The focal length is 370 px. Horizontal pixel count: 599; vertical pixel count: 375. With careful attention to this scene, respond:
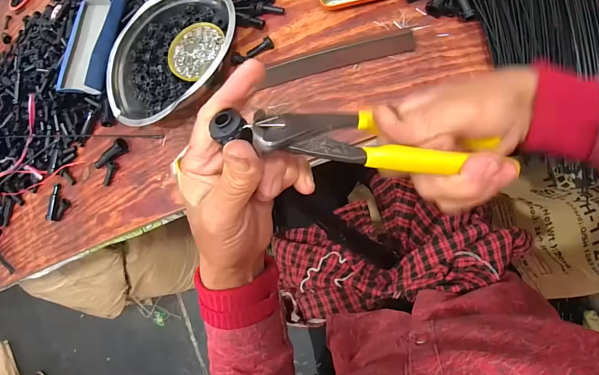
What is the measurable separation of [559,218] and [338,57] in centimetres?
64.4

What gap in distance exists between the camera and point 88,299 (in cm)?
94.6

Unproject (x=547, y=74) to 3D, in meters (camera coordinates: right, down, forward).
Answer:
(0.172, -0.081, 0.204)

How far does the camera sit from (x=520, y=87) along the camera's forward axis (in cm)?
20.6

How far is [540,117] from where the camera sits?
209 millimetres

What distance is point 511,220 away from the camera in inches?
33.31

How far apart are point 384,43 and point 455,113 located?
0.28 meters

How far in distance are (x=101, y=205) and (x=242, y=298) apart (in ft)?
1.21

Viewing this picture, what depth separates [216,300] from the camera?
275 mm

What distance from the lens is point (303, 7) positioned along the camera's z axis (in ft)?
1.56

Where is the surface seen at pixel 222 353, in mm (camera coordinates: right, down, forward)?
(-72, 150, 304)

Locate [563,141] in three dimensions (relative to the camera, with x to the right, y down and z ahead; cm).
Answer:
(18.7, -3.4, 20.9)

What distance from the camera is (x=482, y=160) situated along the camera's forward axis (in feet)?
0.60

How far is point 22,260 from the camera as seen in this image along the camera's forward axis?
0.57 metres

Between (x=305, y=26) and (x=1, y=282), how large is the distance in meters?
0.84

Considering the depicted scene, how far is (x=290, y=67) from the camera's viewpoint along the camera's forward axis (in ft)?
1.53
